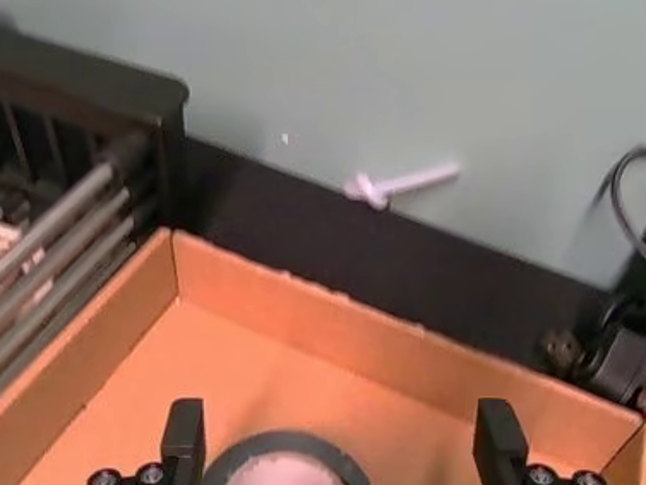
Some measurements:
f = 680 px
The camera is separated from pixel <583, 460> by 25.4 cm.
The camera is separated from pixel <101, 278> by 27.2 cm.
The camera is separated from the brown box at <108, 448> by 25.5 cm.
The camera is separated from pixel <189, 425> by 17.0 cm.
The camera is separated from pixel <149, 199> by 28.7 cm.
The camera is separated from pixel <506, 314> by 31.3 cm.
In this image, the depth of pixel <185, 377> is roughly 27.9 cm.
